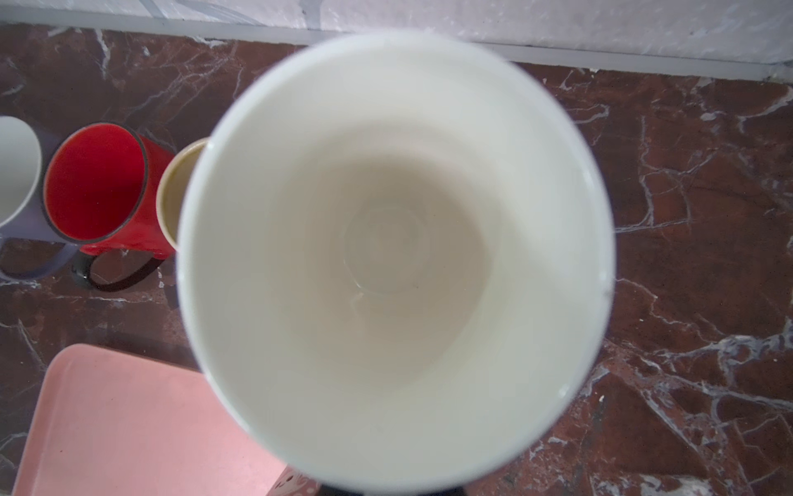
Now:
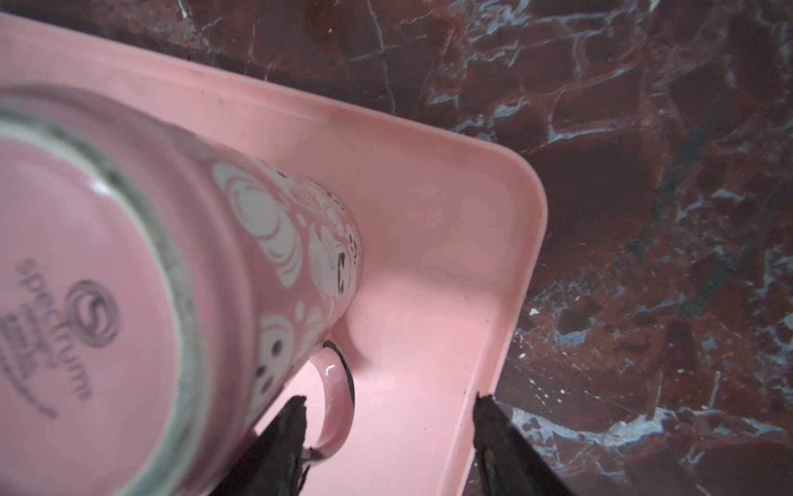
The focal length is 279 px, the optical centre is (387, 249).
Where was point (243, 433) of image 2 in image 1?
moved
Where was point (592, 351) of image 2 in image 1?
out of view
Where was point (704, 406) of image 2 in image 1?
out of view
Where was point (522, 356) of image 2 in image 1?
out of view
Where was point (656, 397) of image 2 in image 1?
out of view
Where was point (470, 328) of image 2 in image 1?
out of view
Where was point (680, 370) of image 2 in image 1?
out of view
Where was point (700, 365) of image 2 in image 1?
out of view
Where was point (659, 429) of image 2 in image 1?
out of view
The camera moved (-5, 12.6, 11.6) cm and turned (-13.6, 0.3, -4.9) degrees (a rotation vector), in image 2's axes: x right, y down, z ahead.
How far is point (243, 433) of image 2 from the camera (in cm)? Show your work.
In image 1: it moved, so can't triangulate
Depth: about 6.1 cm
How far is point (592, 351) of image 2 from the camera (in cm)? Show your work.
In image 1: out of view, so can't triangulate
Depth: about 15.7 cm
